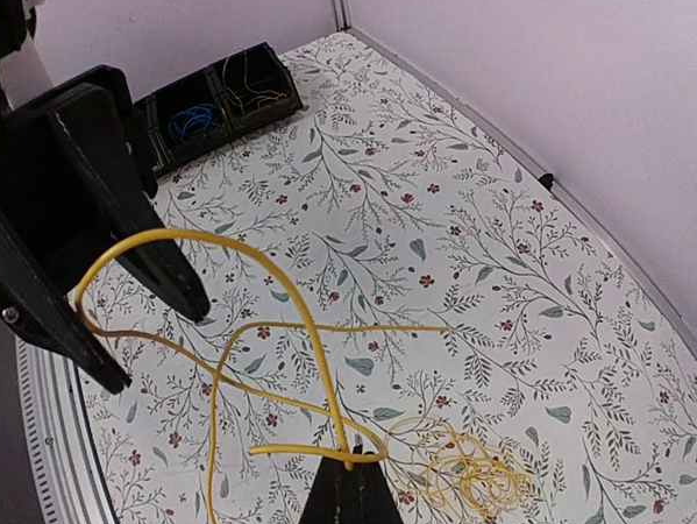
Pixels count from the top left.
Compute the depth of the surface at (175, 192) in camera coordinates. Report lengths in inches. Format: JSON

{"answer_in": 23.5}

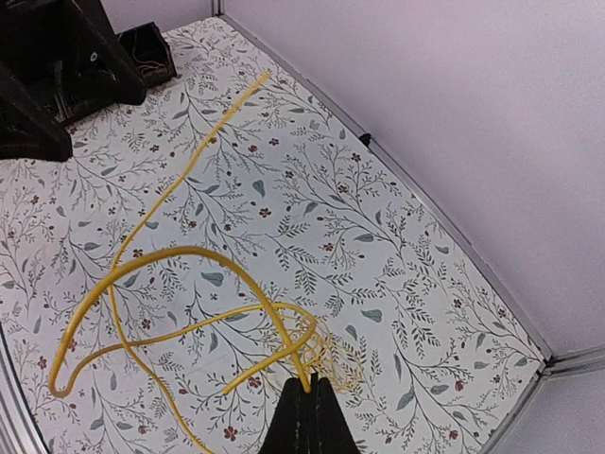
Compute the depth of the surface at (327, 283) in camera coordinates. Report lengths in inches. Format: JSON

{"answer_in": 17.5}

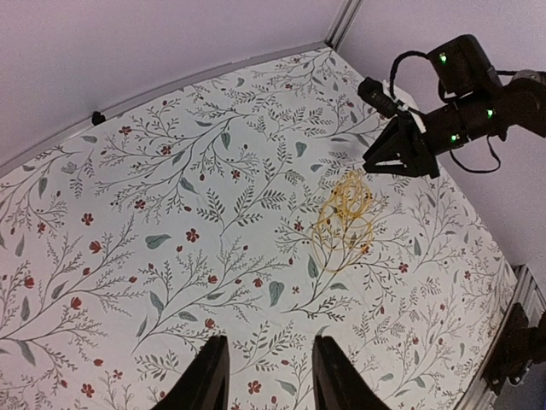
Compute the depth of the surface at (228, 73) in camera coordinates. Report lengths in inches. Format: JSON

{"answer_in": 19.3}

